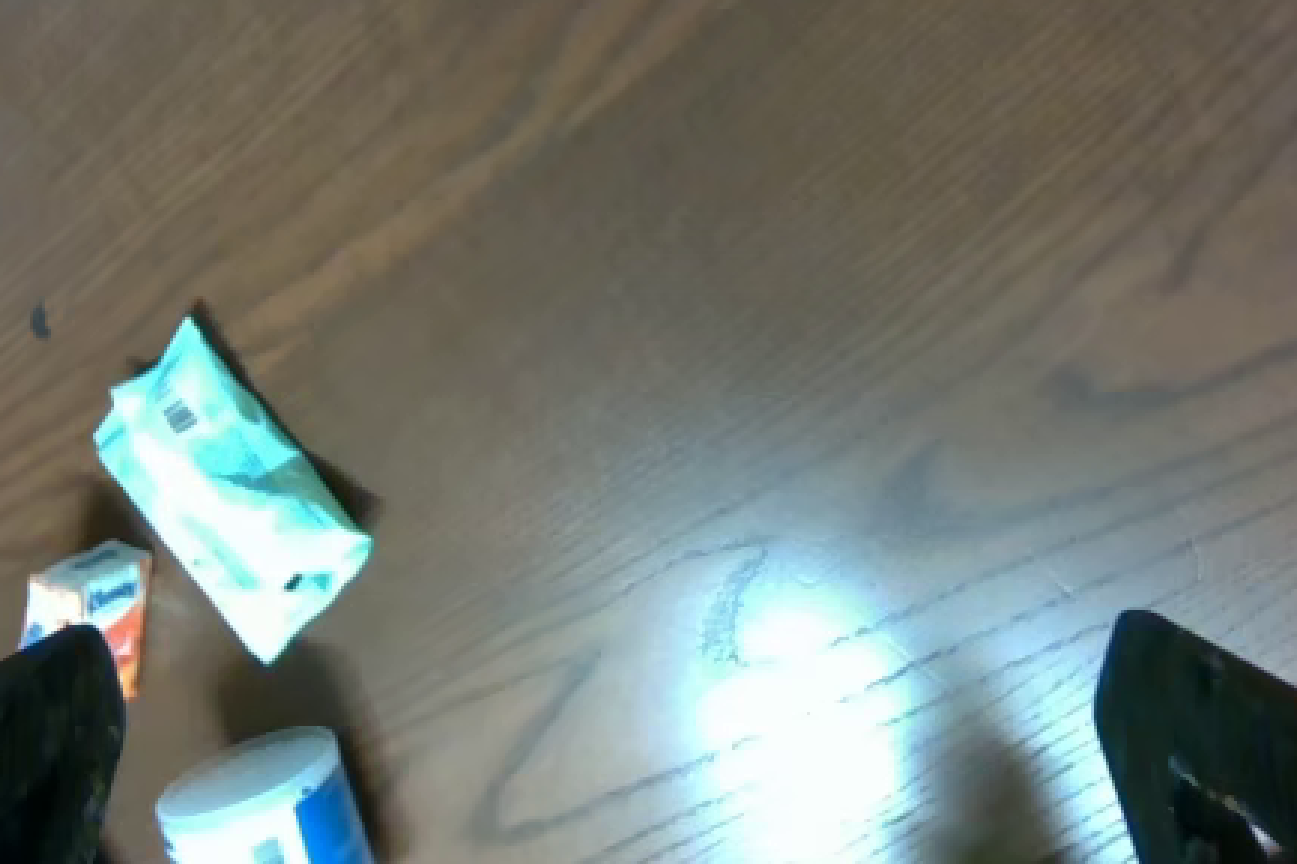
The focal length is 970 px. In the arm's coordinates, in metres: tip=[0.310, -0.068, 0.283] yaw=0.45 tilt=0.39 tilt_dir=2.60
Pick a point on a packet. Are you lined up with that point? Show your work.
Packet: at (225, 488)
Spot straight below the gripper: (759, 367)
Gap right in the picture ≈ -0.220 m
Gap up in the picture ≈ -0.057 m
Picture right, in the arm's axes = (cos(yaw), sin(yaw)) = (cos(0.45), sin(0.45)) = (0.900, 0.435)
Picture up, in the arm's axes = (-sin(yaw), cos(yaw)) = (-0.435, 0.900)
Move = gap right × picture right + gap up × picture up = -0.220 × (0.900, 0.435) + (-0.057) × (-0.435, 0.900) = (-0.173, -0.147) m
Target = tip + move = (0.310, -0.068) + (-0.173, -0.147) = (0.137, -0.215) m
Length of the move = √((-0.173)² + (-0.147)²) = 0.227 m
Lined up (within 0.02 m)? 0.227 ≥ 0.02, so no
